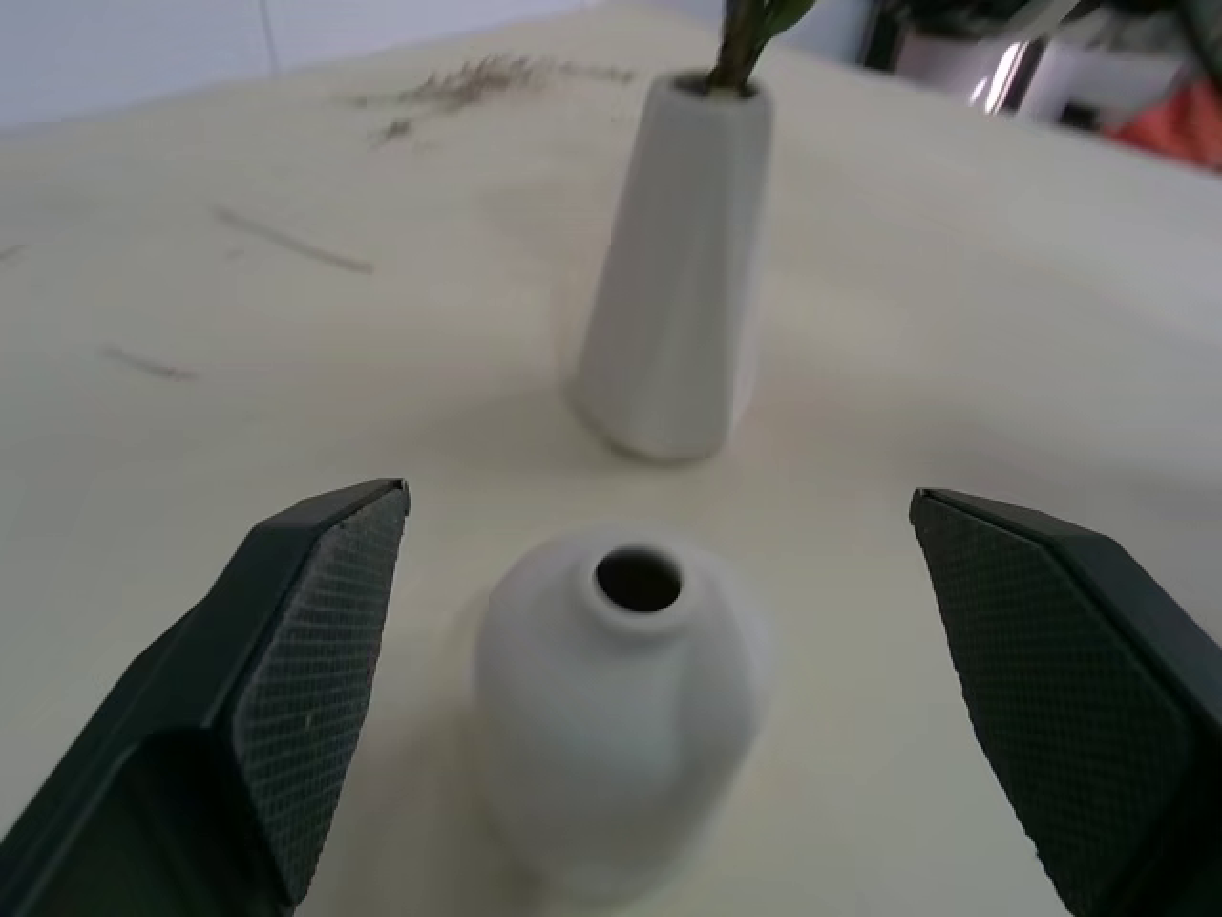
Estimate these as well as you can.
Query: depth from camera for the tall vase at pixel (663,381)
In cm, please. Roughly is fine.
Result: The camera is 29 cm from the tall vase at pixel (663,381).
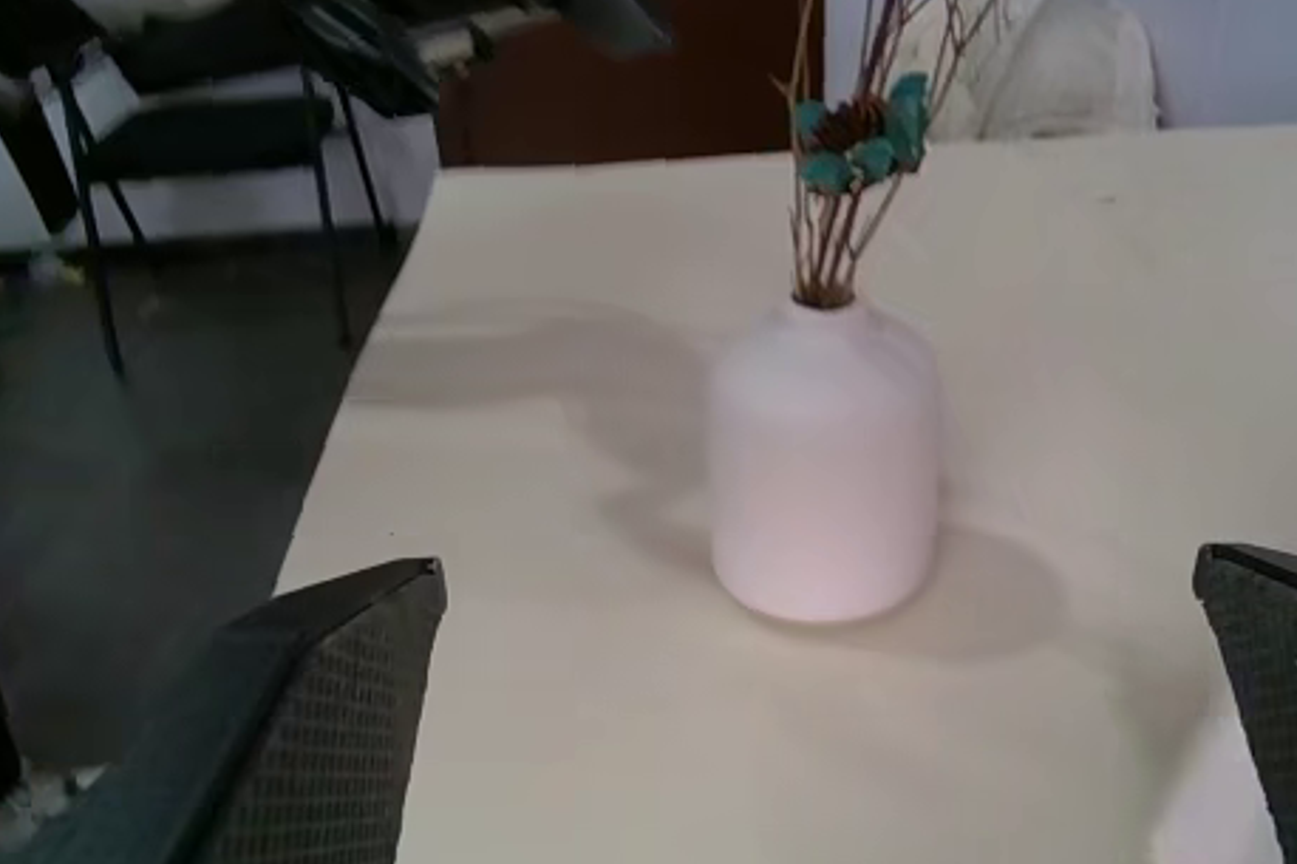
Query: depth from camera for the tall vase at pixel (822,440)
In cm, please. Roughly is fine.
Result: The camera is 31 cm from the tall vase at pixel (822,440).
